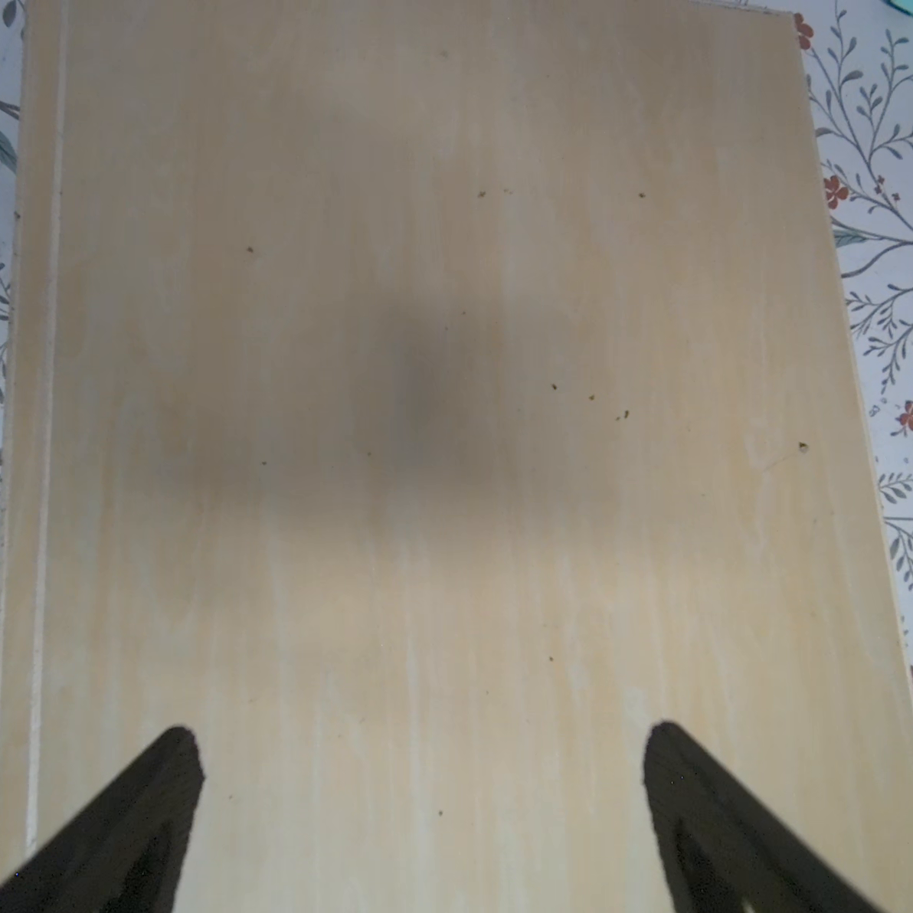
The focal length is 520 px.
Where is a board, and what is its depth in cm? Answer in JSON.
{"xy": [441, 499], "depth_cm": 17.0}
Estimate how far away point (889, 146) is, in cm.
25.2
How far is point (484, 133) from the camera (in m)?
0.191
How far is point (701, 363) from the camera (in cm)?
19.3
